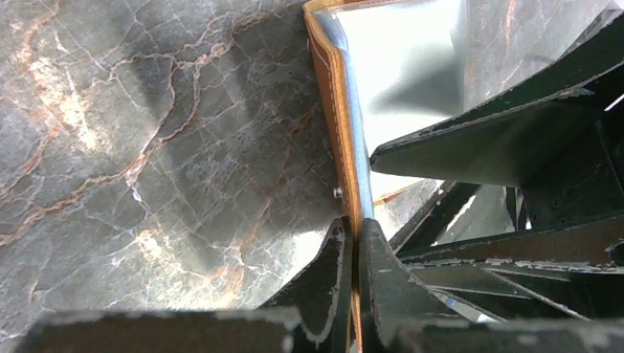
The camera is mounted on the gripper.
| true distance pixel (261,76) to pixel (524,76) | 0.269 metres |
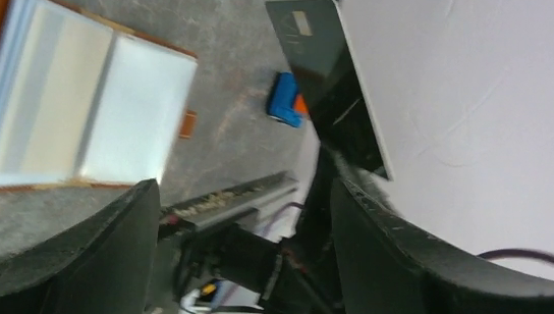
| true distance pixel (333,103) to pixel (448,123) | 0.582 metres |
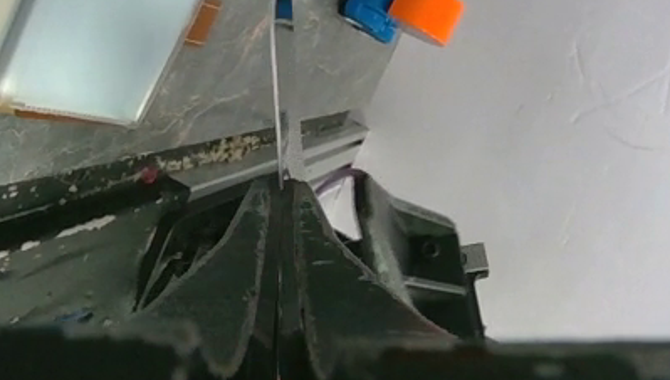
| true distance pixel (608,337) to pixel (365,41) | 0.389 metres |
